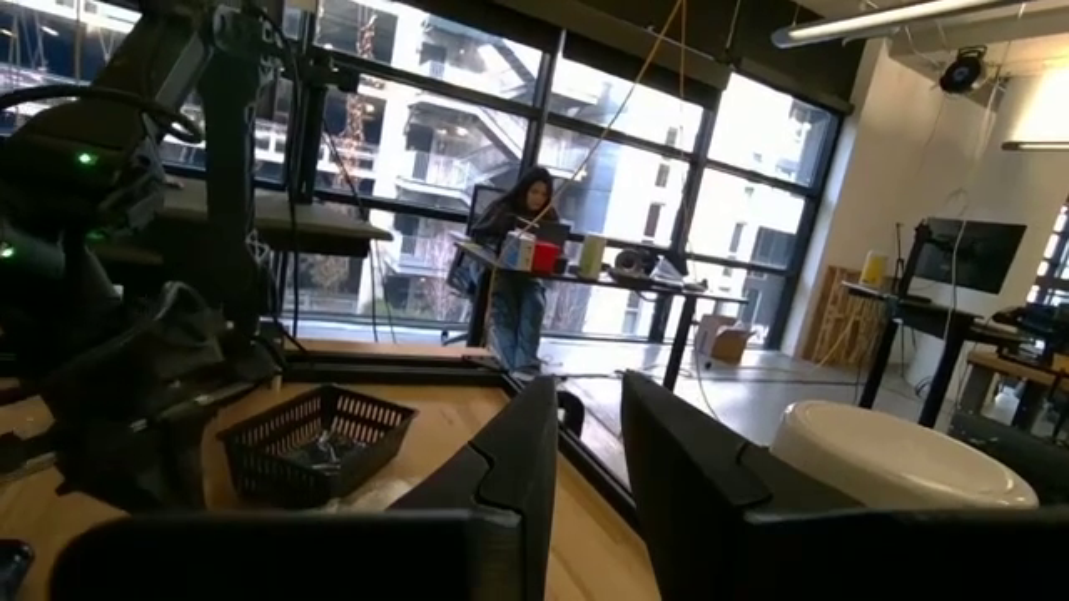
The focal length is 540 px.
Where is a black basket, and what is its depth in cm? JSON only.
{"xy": [331, 409], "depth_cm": 57.2}
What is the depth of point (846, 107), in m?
4.364
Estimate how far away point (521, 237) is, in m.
2.416
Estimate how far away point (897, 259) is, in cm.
316.3
